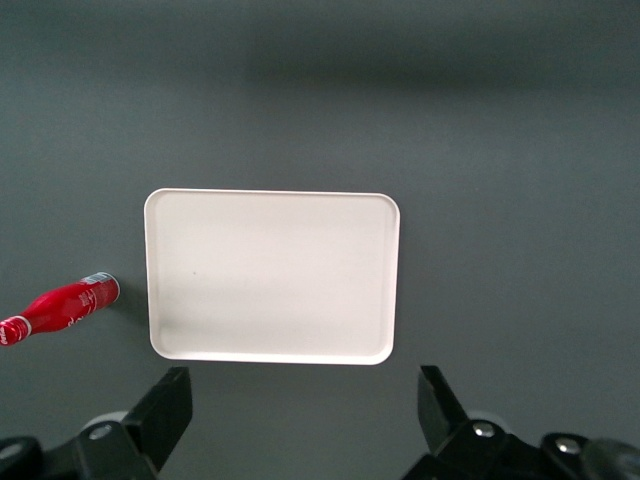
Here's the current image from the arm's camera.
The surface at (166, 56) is 0mm above the table.
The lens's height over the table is 587mm.
